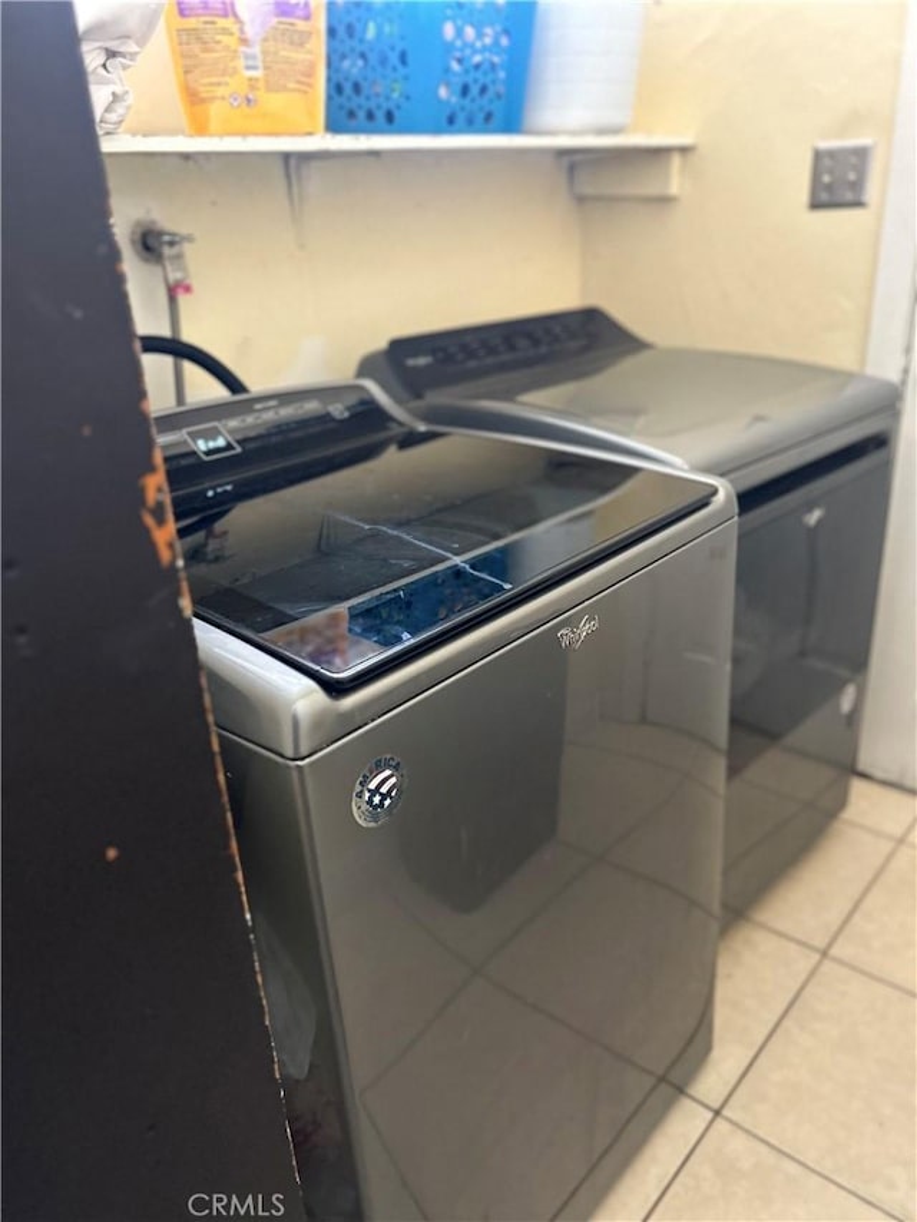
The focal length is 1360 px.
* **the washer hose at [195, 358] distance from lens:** 2.33 m
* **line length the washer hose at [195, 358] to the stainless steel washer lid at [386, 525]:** 0.55 m
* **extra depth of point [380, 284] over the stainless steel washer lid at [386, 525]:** 0.82 m
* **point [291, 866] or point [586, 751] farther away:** Point [586, 751]
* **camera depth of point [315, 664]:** 1.68 m
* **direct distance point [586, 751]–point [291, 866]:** 0.52 m
